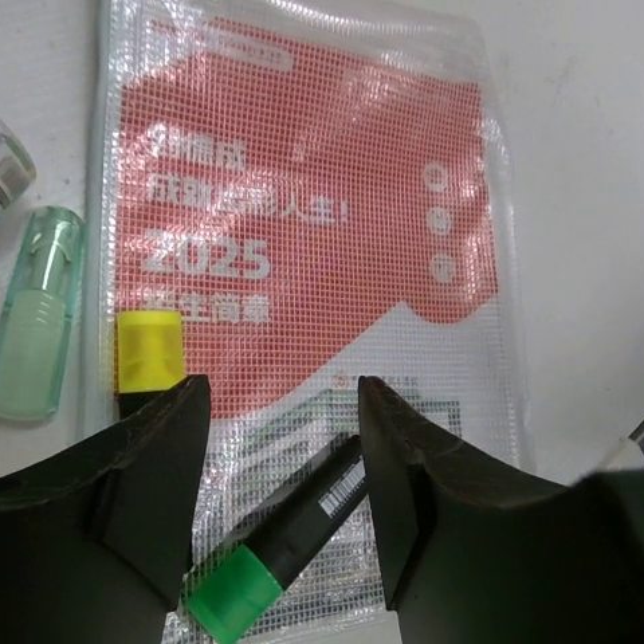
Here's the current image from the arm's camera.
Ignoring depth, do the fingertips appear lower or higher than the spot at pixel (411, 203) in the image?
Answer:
lower
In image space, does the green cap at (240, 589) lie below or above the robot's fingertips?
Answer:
below
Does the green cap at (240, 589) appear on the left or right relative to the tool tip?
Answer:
left
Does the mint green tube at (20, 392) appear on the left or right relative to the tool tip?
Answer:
left
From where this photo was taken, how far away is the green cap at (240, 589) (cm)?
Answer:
20.8cm
